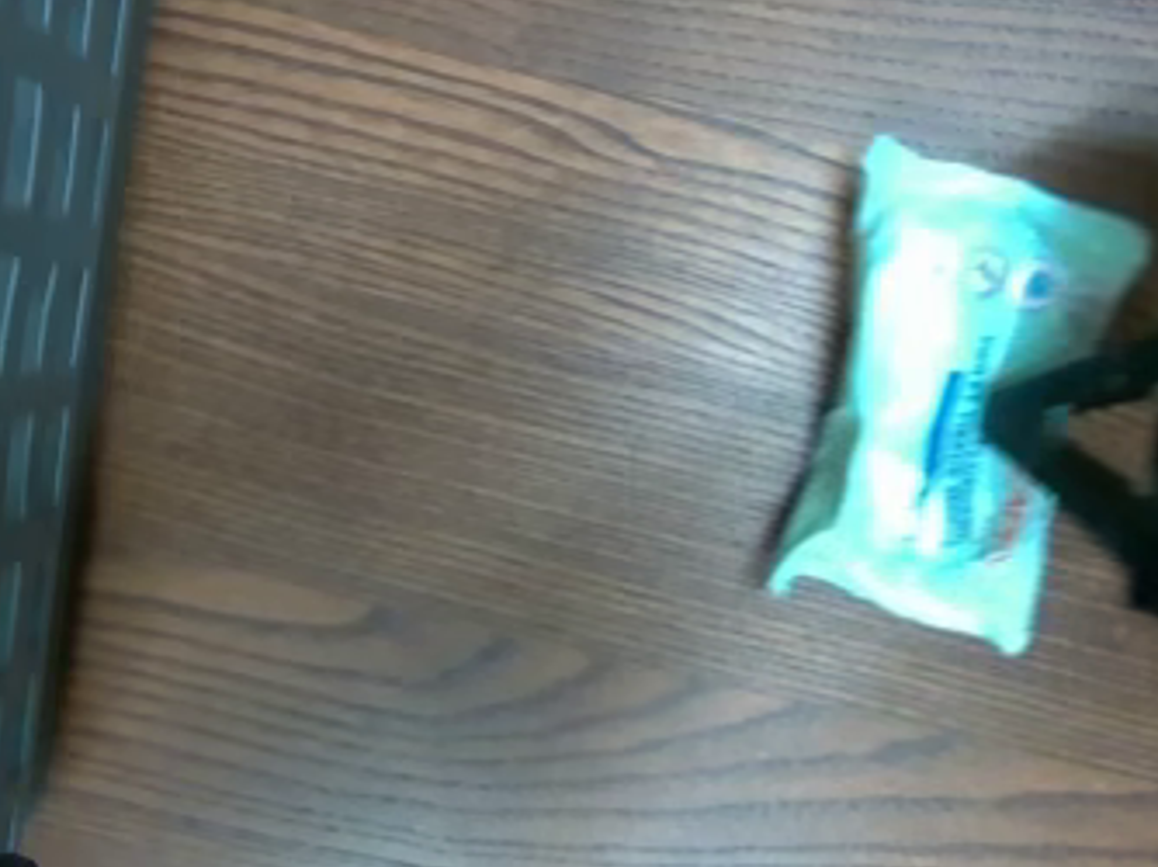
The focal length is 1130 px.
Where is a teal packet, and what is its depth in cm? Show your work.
Pixel: (996, 272)
Edge pixels: (898, 613), (1013, 180)
Size in the image = √((1013 − 898)² + (613 − 180)²) = 448 px
Real size ≈ 12.5 cm
Depth = focal length × real size / size in the image = 1130 × 12.5 / 448 = 31.5 cm
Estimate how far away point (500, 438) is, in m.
0.339
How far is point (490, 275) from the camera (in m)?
0.332
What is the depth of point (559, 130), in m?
0.325
